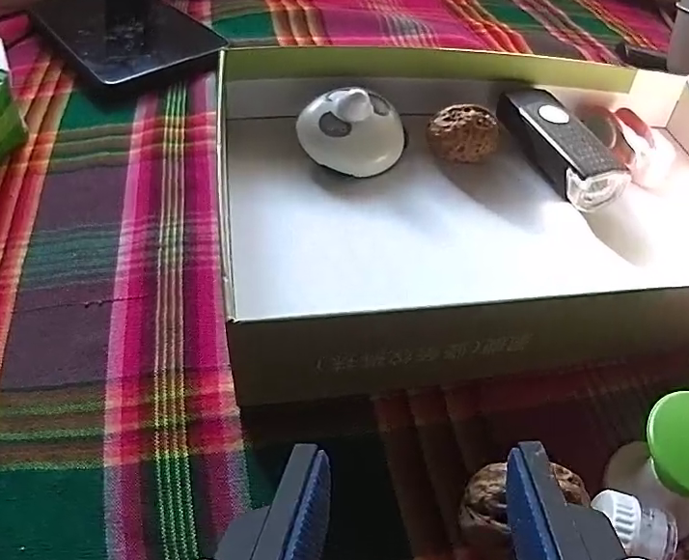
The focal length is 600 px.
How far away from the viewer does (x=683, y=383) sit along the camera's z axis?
174 mm

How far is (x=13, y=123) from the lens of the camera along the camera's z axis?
22.1 centimetres

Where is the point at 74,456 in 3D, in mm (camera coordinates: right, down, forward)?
(-74, 46, 144)

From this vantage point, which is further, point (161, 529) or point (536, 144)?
point (536, 144)

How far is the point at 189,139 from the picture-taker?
0.24 meters

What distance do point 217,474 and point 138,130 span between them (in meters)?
0.16

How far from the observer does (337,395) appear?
0.16 metres

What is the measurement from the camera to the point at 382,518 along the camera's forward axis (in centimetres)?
14.0

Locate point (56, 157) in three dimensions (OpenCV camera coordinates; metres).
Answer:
(-0.124, -0.052, 0.229)

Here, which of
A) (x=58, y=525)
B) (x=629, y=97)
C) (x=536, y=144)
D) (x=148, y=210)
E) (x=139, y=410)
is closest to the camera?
(x=58, y=525)

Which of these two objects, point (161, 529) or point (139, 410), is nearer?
point (161, 529)

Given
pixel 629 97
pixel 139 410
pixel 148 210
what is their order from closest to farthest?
pixel 139 410, pixel 148 210, pixel 629 97

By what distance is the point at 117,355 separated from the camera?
0.17 meters

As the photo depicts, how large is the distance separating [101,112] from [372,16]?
17.9 centimetres

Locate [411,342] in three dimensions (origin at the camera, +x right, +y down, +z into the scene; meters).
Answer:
(0.017, 0.016, 0.148)

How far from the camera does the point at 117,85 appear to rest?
0.844 feet

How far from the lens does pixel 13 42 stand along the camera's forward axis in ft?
1.01

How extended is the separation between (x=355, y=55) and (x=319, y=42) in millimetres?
88

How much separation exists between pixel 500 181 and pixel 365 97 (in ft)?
0.21

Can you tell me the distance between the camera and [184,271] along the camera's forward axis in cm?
19.1

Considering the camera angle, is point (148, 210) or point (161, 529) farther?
point (148, 210)

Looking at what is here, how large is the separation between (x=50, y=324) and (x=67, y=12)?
0.24 m

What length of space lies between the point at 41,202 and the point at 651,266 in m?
0.24
